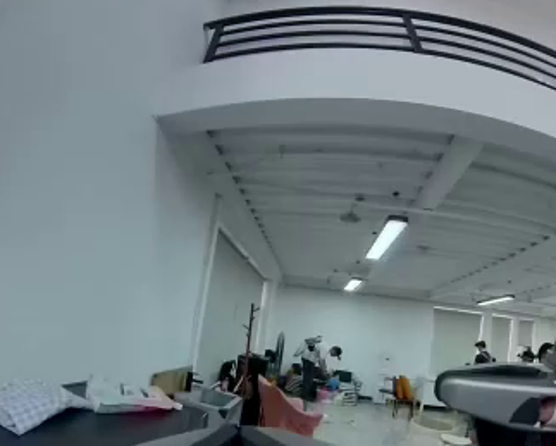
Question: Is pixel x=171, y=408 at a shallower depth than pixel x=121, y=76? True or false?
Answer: true

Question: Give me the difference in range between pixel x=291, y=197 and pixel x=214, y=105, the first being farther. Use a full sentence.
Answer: The camera's distance to pixel x=291, y=197 is greater than its distance to pixel x=214, y=105 by 141 cm.

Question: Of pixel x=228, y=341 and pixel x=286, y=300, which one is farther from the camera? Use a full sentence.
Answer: In this photo, of pixel x=286, y=300 and pixel x=228, y=341, the more distant one is pixel x=286, y=300.

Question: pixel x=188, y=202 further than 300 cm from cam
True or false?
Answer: false

